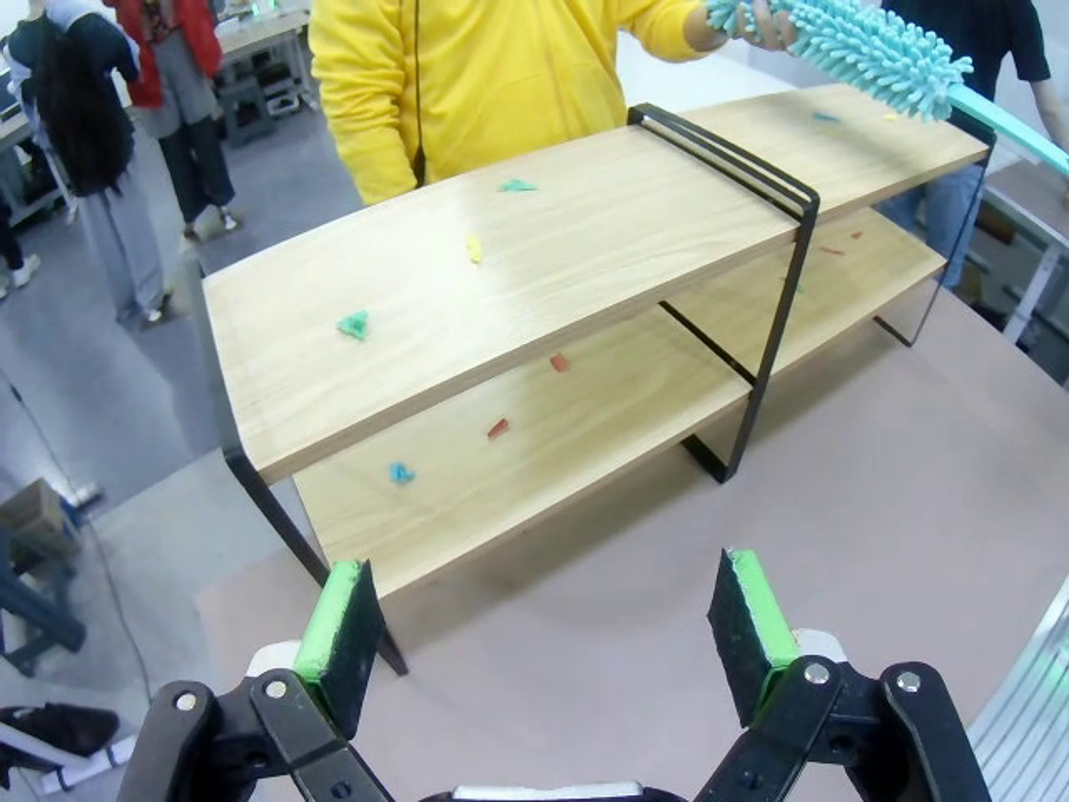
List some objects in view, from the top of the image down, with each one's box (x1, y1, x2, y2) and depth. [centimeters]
black backpack: [30, 18, 129, 194]; 148.2 cm
green paper scrap: [337, 309, 369, 341]; 34.4 cm
cardboard box: [0, 480, 80, 560]; 135.3 cm

